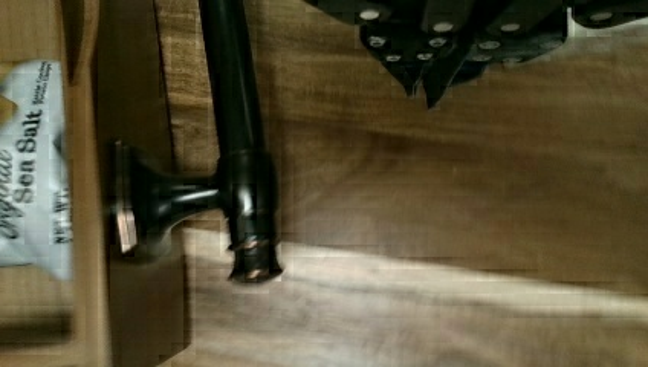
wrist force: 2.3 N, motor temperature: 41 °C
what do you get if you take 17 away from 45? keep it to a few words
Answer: it's 28
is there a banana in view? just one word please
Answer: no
what's the real distance the surface at (142, 350) to the long black metal bar handle at (233, 115)
Answer in millimeters. Return JSON.
Answer: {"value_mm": 110}
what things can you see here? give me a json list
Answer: ["drawer", "dark bar handle", "bag labelled sea salt", "black gripper fingers", "wood-look surface"]
Which has the lower depth value, the long black metal bar handle at (233, 115) or the surface at (557, 207)? Return JSON.
Answer: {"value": "long black metal bar handle at (233, 115)"}
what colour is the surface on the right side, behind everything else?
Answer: brown with lighter streaks
Tell me the distance from the viewpoint to the surface at (245, 116). Answer in millimeters. Return JSON.
Answer: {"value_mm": 217}
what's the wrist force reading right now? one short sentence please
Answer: the wrist force is reading 2.3 N.
At what distance from the camera does the surface at (295, 58) appear? Answer in millimeters. Return JSON.
Answer: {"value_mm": 293}
